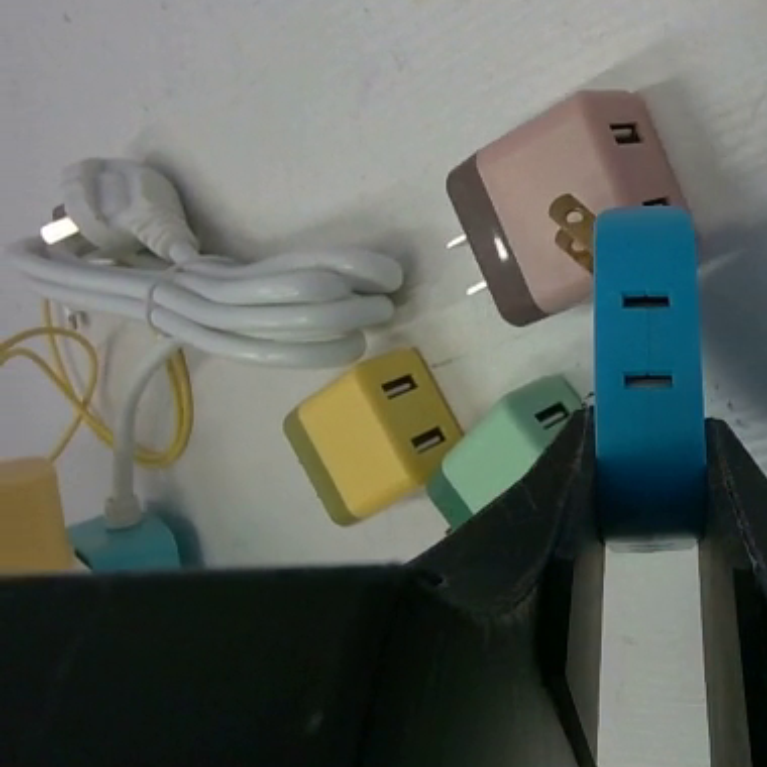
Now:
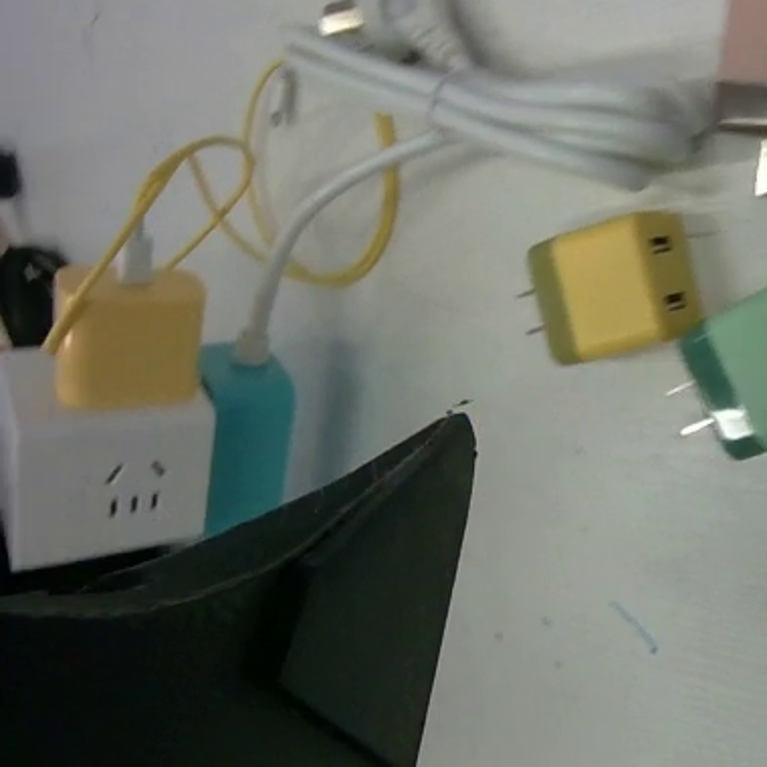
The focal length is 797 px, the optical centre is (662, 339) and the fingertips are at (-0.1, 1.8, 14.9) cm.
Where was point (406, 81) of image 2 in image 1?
[125, 289]
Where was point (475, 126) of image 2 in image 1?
[190, 330]
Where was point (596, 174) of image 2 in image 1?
[299, 363]
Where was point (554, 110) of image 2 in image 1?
[250, 309]
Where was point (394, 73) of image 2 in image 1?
[113, 283]
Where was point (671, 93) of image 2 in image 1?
[349, 270]
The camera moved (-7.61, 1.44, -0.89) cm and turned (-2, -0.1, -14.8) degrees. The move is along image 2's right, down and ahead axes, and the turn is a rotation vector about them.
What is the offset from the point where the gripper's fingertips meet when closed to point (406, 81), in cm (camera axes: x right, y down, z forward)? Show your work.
Same point in image 1: (125, 289)
Lens distortion: small
Without the rotation = (125, 289) rotated by (2, 0.1, 14.8) degrees = (158, 125)
Disparity in x = 158 - 406 = -248 px
Pixels from centre = 158 - 662 = -504 px
Depth = (focal length * move right - pixels from centre * move ahead) / disparity = (797 * (-7.61) - (-504) * (-0.89)) / (-248) = (-6065.17 - 448.56) / (-248) = -6513.73 / (-248) = 26.3 cm
Right of the camera = (x - centre x) * depth / focal length = (406 - 662) * 26.3 / 797 = -8.4 cm
Down from the camera = (y - centre y) * depth / focal length = (81 - 339) * 26.3 / 797 = -8.5 cm
From the fingertips = (right, down, depth) - fingertips = (-8.4, -8.5, 26.3) - (-0.1, 1.8, 14.9) = (-8.3, -10.3, 11.4) cm
Would closing now pinch that exact spot? no
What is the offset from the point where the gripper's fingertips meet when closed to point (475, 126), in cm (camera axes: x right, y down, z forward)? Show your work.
Same point in image 1: (190, 330)
Lens distortion: small
Without the rotation = (190, 330) rotated by (2, 0.1, 14.8) degrees = (212, 182)
Disparity in x = 212 - 475 = -263 px
Pixels from centre = 212 - 662 = -450 px
Depth = (focal length * move right - pixels from centre * move ahead) / disparity = (797 * (-7.61) - (-450) * (-0.89)) / (-263) = (-6065.17 - 400.5) / (-263) = -6465.67 / (-263) = 24.6 cm
Right of the camera = (x - centre x) * depth / focal length = (475 - 662) * 24.6 / 797 = -5.8 cm
Down from the camera = (y - centre y) * depth / focal length = (126 - 339) * 24.6 / 797 = -6.6 cm
From the fingertips = (right, down, depth) - fingertips = (-5.8, -6.6, 24.6) - (-0.1, 1.8, 14.9) = (-5.7, -8.4, 9.7) cm
Would closing now pinch that exact spot? no
